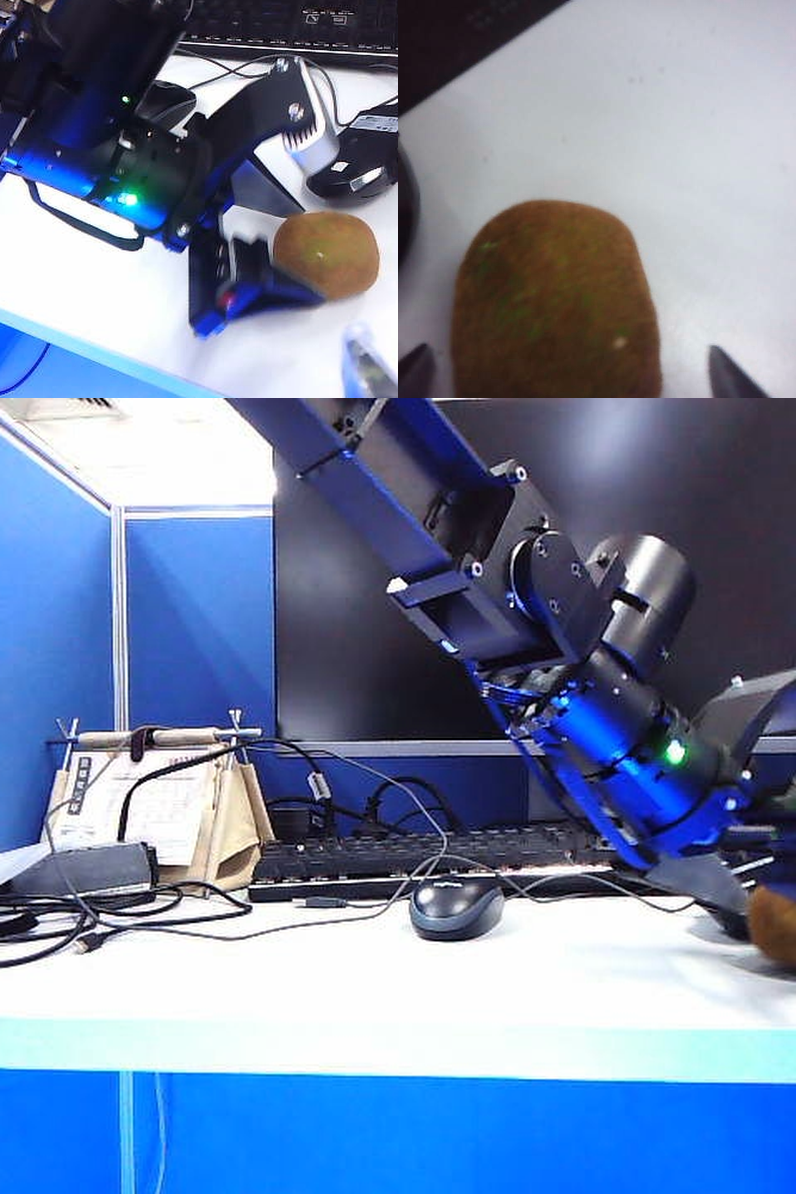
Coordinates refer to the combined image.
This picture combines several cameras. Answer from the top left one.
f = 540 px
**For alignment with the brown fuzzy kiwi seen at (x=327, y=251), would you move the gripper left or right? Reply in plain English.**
Relative to my fingers, the brown fuzzy kiwi seen at (x=327, y=251) is on my right.

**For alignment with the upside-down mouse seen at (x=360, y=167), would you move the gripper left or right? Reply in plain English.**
Relative to my fingers, the upside-down mouse seen at (x=360, y=167) is on my right.

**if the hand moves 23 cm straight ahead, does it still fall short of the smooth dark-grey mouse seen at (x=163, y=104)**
Yes

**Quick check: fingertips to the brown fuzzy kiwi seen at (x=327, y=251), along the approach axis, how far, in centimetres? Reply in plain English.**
Ignoring sideways offset, the brown fuzzy kiwi seen at (x=327, y=251) is ahead of the fingertips along the approach axis by 20.0 cm.

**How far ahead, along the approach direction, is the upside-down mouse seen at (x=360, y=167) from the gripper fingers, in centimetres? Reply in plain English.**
Only counting the approach direction, the upside-down mouse seen at (x=360, y=167) is forward of the fingertip plane by 27.8 cm.

